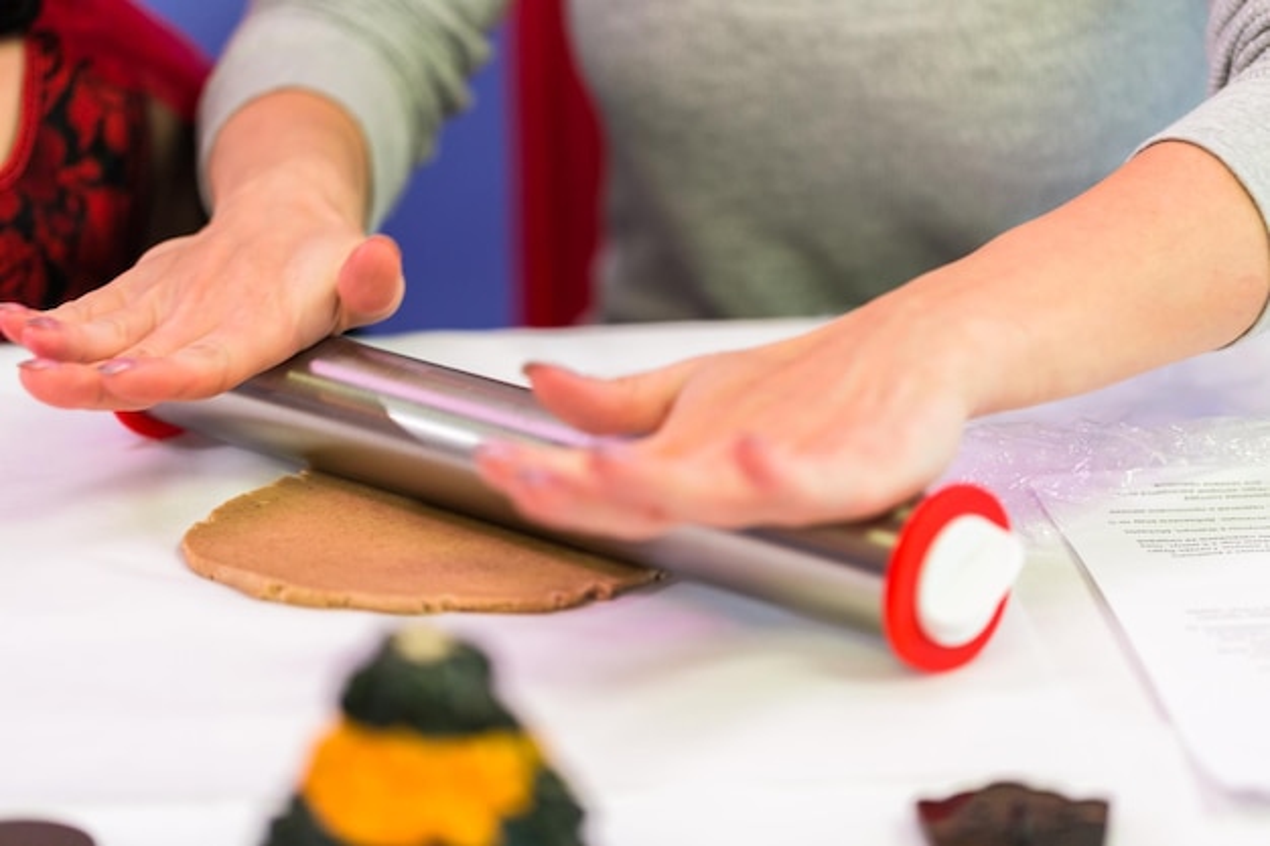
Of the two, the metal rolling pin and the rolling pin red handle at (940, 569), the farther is the metal rolling pin.
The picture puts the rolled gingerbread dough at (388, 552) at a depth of 92 cm.
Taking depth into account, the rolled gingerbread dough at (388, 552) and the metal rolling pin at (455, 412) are 6 cm apart.
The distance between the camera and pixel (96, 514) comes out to 98 cm.
